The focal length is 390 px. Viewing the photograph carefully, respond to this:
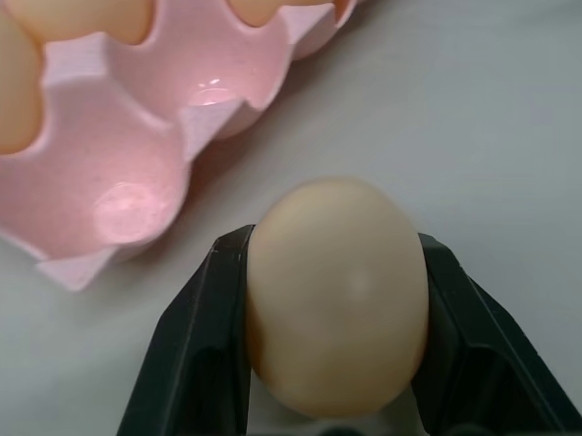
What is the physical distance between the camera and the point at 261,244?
7.4cm

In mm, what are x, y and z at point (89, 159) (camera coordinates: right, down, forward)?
(-55, -16, 103)

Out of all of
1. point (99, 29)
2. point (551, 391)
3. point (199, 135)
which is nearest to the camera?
point (551, 391)

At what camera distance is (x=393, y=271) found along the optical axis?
0.068 m

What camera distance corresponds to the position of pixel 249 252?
0.077 m

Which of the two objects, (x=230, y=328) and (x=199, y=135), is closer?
(x=230, y=328)

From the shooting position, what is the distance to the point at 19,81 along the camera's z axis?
0.092 m

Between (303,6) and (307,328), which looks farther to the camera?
(303,6)

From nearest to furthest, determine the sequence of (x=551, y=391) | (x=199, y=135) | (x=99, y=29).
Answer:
(x=551, y=391), (x=199, y=135), (x=99, y=29)

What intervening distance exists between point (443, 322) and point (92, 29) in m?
0.111

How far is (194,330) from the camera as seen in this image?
6.1 centimetres

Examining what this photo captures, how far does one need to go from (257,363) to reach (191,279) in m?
0.020

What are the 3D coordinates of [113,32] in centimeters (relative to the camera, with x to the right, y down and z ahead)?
(-5.0, -5.2, 10.6)

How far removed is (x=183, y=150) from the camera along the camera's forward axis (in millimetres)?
82

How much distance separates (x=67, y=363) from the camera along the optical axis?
87mm

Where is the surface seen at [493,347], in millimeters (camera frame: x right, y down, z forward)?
(32, 21, 61)

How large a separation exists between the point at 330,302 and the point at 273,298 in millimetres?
10

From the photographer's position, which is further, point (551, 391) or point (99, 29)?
point (99, 29)

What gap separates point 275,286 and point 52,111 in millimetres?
76

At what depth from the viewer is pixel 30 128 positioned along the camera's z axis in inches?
3.79

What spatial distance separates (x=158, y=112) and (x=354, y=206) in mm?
67

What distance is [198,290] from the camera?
6.9cm

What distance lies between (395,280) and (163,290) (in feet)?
0.182
